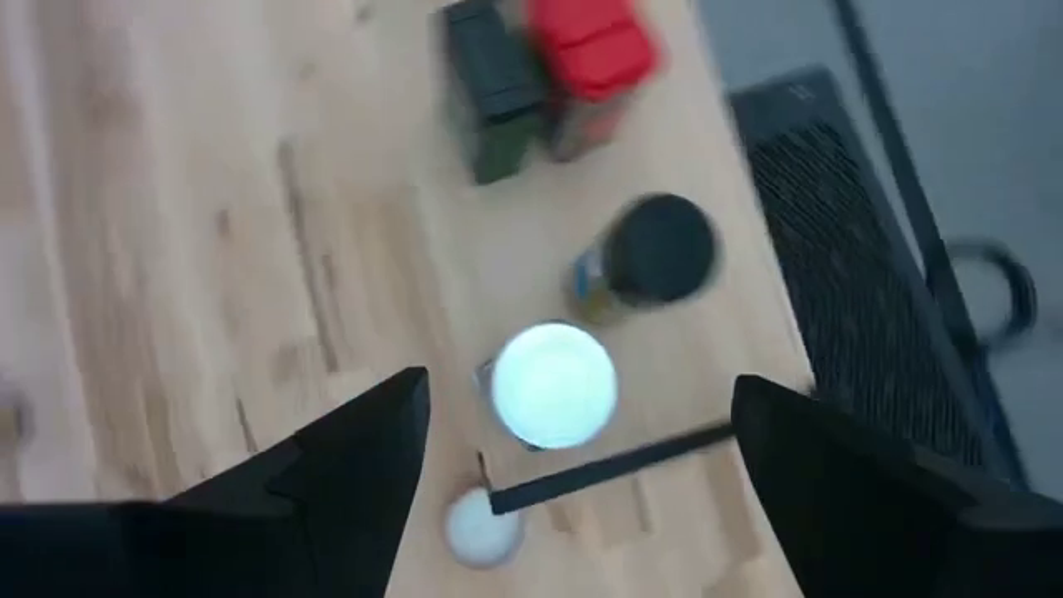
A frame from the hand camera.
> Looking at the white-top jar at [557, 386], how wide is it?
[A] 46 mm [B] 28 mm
A
